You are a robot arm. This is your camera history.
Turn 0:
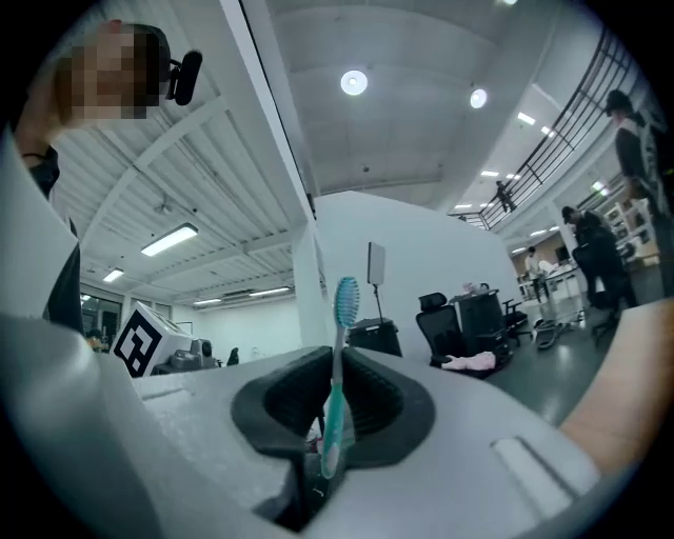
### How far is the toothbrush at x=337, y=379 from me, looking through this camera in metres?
About 0.10 m.

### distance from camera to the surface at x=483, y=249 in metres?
About 2.54 m.

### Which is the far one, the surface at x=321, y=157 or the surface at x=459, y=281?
The surface at x=321, y=157.

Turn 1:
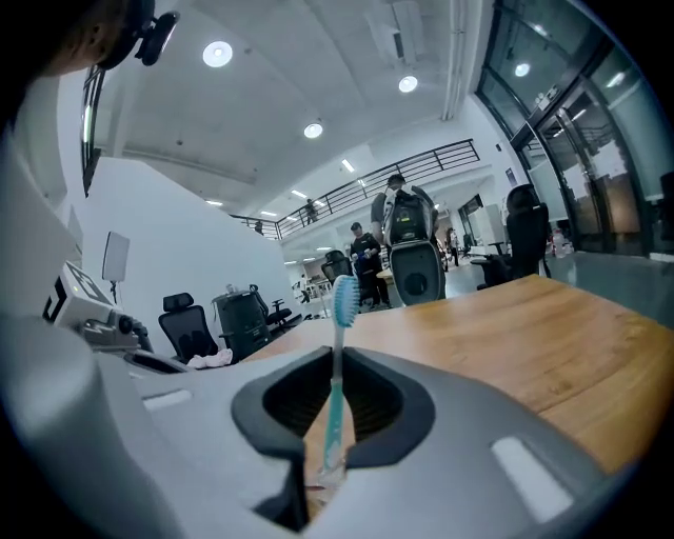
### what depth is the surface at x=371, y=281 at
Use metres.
About 2.32 m.

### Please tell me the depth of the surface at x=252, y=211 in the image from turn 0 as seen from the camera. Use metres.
About 1.81 m.

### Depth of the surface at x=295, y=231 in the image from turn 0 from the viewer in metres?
About 1.88 m.

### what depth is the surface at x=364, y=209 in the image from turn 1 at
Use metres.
About 4.73 m.

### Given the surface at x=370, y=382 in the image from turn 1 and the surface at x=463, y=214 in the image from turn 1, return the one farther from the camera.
The surface at x=463, y=214 in the image from turn 1.

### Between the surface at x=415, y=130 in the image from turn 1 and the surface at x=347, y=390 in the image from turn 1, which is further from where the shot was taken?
The surface at x=415, y=130 in the image from turn 1.

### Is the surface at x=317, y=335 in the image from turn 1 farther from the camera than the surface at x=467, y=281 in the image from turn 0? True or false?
False.

